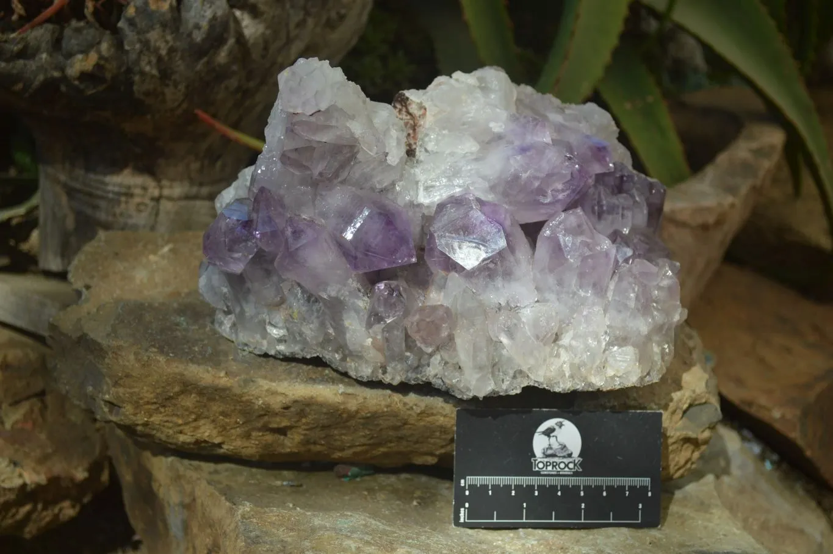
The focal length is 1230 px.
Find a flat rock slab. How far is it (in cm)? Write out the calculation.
Location: (271, 397)
Edges: (52, 337), (706, 442)
Apparent span = sqrt((706 - 52)^2 + (442 - 337)^2) = 662 px
Actual span: about 30.2 cm
Depth = focal length * actual span / apparent span = 1230 * 30.2 / 662 = 56.1 cm
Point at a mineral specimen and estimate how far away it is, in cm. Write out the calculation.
Location: (447, 238)
Edges: (216, 205), (677, 271)
Apparent span = sqrt((677 - 216)^2 + (271 - 205)^2) = 466 px
Actual span: about 20.2 cm
Depth = focal length * actual span / apparent span = 1230 * 20.2 / 466 = 53.3 cm
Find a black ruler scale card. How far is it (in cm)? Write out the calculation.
Location: (557, 469)
Edges: (454, 469), (661, 467)
Apparent span = sqrt((661 - 454)^2 + (469 - 467)^2) = 207 px
Actual span: about 9.2 cm
Depth = focal length * actual span / apparent span = 1230 * 9.2 / 207 = 54.7 cm
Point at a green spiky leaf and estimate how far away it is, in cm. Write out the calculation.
Location: (643, 116)
Edges: (613, 52), (677, 182)
Apparent span = sqrt((677 - 613)^2 + (182 - 52)^2) = 145 px
Actual span: about 8.8 cm
Depth = focal length * actual span / apparent span = 1230 * 8.8 / 145 = 74.6 cm
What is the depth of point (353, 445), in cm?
56.3
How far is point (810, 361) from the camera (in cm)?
71.4
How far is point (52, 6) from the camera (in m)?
0.581
